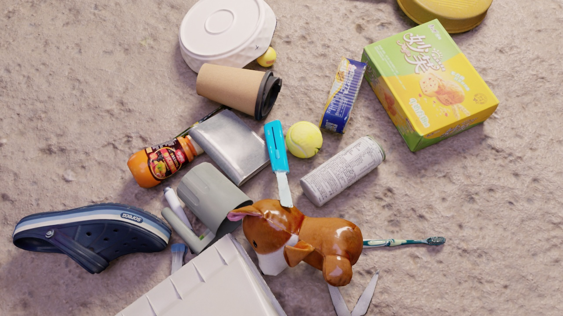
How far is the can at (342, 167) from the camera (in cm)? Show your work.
Edge pixels: (305, 195), (379, 145)
Physical size ≈ 15.3 cm
Size in pixels = sqrt((379 - 305)^2 + (195 - 145)^2) = 89 px
Focal length ≈ 400 px
Depth = focal length * physical size / size in pixels = 400 * 15.3 / 89 = 68.8 cm
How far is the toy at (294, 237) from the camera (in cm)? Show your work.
Edge pixels: (227, 215), (360, 254)
Physical size ≈ 21.1 cm
Size in pixels = sqrt((360 - 227)^2 + (254 - 215)^2) = 139 px
Depth = focal length * physical size / size in pixels = 400 * 21.1 / 139 = 60.7 cm
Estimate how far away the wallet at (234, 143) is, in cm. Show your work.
Edge pixels: (208, 118), (259, 172)
Physical size ≈ 13.1 cm
Size in pixels = sqrt((259 - 208)^2 + (172 - 118)^2) = 74 px
Depth = focal length * physical size / size in pixels = 400 * 13.1 / 74 = 70.8 cm
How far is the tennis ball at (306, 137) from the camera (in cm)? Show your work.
Edge pixels: (285, 139), (322, 139)
Physical size ≈ 6.6 cm
Size in pixels = 322 - 285 = 37 px
Depth = focal length * physical size / size in pixels = 400 * 6.6 / 37 = 71.4 cm
